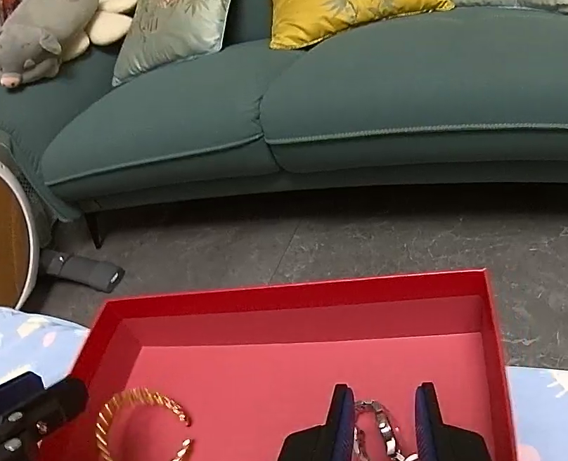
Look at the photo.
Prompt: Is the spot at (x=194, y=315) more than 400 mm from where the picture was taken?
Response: No

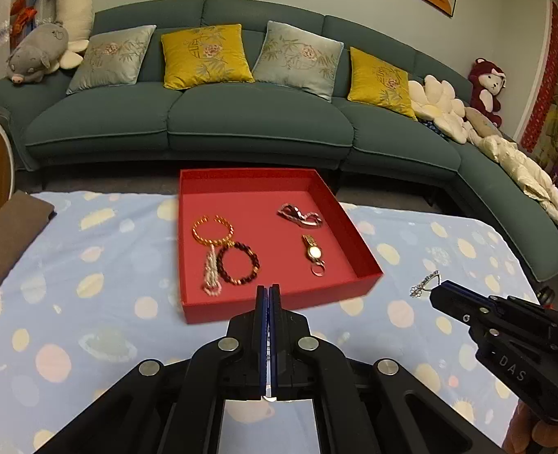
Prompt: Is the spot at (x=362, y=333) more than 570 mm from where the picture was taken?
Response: No

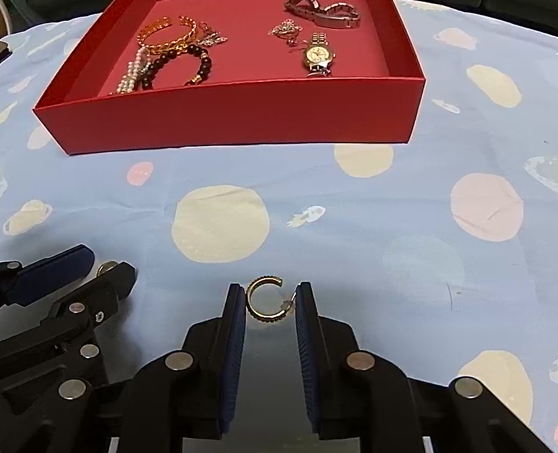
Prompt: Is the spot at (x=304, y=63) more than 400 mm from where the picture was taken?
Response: No

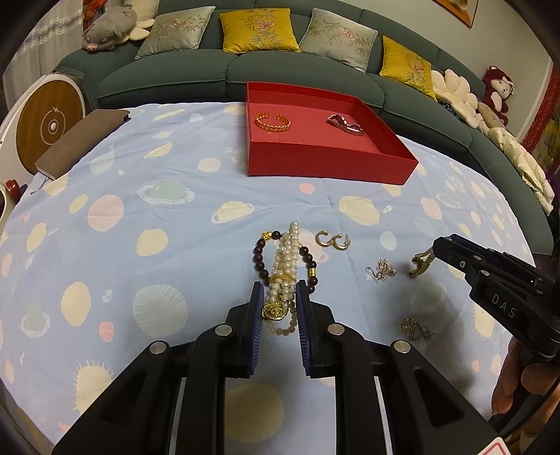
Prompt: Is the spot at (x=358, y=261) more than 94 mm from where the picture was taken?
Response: Yes

